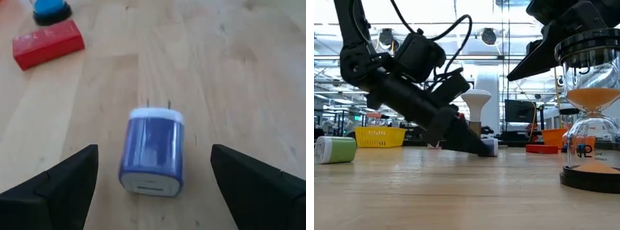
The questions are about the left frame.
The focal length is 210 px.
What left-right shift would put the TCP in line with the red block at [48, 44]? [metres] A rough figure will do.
Left 0.09 metres.
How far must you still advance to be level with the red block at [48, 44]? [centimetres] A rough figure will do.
Around 10 centimetres.
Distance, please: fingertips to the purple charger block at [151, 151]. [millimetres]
Around 19 millimetres.
